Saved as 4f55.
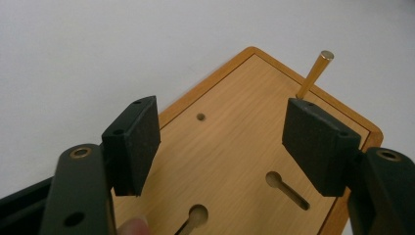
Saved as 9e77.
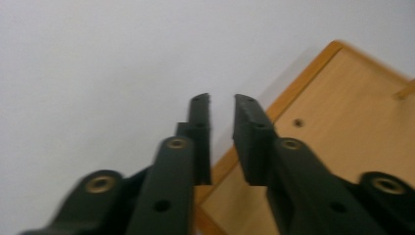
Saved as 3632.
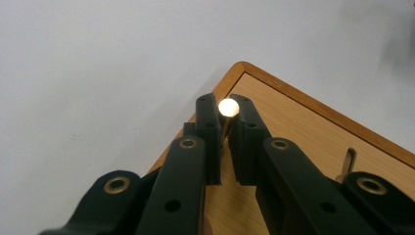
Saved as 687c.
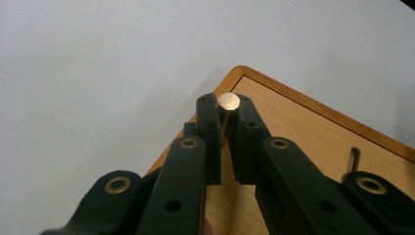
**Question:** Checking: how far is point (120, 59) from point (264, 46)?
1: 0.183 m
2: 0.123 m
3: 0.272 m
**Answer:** 2: 0.123 m

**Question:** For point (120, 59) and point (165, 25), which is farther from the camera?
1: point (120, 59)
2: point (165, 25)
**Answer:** 2: point (165, 25)

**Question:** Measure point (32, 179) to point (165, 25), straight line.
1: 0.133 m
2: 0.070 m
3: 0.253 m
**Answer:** 1: 0.133 m

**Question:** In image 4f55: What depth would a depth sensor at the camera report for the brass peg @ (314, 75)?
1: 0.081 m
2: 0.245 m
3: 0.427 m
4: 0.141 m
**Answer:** 4: 0.141 m

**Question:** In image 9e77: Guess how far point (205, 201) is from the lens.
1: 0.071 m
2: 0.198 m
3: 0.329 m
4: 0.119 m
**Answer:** 4: 0.119 m

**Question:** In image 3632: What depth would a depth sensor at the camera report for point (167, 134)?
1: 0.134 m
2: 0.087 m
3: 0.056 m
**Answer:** 1: 0.134 m

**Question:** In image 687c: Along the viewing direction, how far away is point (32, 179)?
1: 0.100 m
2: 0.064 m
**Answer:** 1: 0.100 m

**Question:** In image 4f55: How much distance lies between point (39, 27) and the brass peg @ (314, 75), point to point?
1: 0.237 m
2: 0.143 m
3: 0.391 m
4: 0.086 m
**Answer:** 1: 0.237 m

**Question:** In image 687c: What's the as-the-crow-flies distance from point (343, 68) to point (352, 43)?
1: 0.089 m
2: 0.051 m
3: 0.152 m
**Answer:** 2: 0.051 m

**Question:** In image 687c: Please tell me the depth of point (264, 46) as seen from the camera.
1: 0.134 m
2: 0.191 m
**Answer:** 2: 0.191 m

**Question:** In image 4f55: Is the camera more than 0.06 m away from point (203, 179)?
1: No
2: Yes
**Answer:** 2: Yes

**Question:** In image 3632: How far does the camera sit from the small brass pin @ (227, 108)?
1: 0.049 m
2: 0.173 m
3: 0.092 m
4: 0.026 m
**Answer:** 3: 0.092 m

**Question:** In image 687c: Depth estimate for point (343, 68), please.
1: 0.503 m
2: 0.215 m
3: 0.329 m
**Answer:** 2: 0.215 m

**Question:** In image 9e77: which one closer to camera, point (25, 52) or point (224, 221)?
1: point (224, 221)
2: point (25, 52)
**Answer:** 1: point (224, 221)

